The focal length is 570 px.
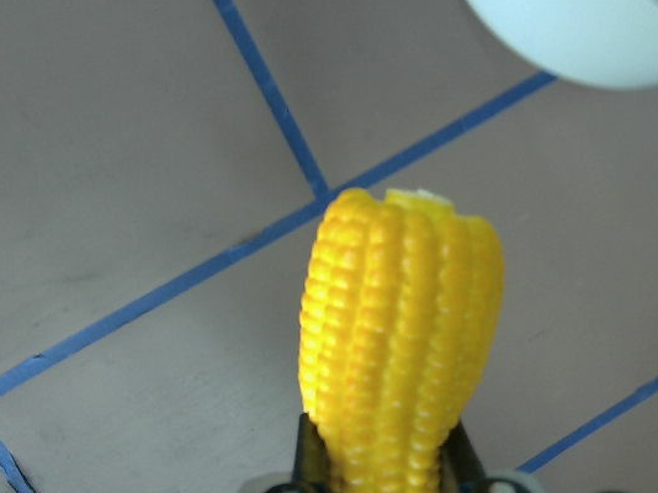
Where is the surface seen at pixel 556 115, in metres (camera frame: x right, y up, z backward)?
(0.146, 0.084, -0.364)

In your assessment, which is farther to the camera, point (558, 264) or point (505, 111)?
point (558, 264)

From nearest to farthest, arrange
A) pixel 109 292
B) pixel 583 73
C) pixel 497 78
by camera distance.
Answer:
pixel 583 73 → pixel 109 292 → pixel 497 78

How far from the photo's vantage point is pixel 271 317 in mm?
351

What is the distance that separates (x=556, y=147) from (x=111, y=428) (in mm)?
329

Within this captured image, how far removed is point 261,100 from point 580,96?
205 mm

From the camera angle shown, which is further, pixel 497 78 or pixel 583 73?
pixel 497 78

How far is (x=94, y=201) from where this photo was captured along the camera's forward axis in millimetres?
320

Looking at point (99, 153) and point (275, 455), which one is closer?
point (99, 153)

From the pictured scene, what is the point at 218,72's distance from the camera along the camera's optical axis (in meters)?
0.320

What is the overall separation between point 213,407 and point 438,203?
26.3 centimetres

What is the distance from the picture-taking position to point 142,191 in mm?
323

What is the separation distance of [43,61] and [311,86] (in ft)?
0.472

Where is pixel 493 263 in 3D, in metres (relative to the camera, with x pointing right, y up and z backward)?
(0.038, -0.004, -0.130)

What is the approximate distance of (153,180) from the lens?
1.061 feet

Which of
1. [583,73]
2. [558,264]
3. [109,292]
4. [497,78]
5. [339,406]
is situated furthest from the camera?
[558,264]

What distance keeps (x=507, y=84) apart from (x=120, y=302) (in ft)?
0.882

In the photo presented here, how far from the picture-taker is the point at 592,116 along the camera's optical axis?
369 mm

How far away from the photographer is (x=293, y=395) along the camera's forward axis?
363 mm

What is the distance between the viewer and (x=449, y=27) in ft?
1.116

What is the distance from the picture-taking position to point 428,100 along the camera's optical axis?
1.134ft

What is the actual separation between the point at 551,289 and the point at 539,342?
0.124 feet

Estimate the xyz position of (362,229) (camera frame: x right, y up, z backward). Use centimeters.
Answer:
(0.8, 0.4, -12.8)
